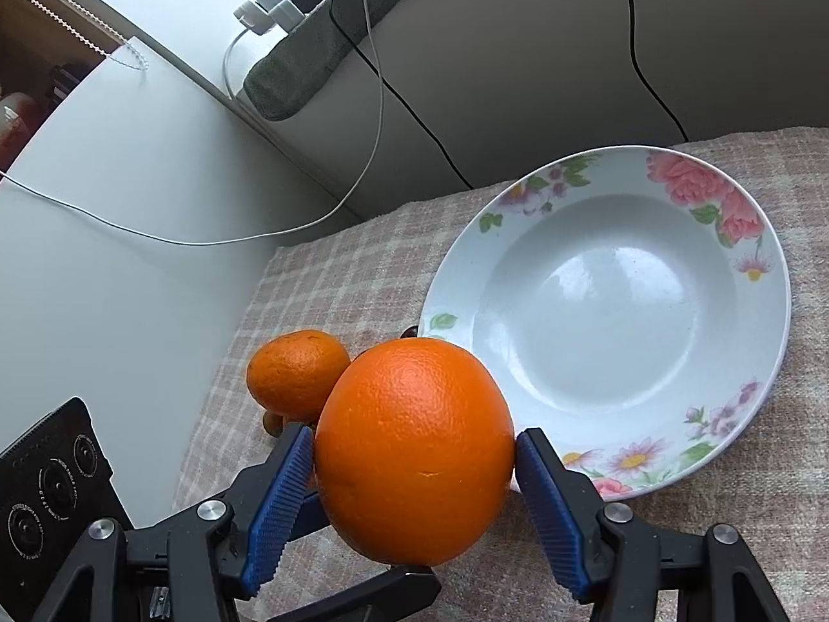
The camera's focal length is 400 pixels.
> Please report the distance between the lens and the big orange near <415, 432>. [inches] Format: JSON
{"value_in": 3.9}
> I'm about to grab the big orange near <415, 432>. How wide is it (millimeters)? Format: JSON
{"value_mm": 58}
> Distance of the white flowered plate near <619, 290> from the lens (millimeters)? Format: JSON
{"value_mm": 173}
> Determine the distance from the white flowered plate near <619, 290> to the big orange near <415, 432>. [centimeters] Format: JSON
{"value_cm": 13.2}
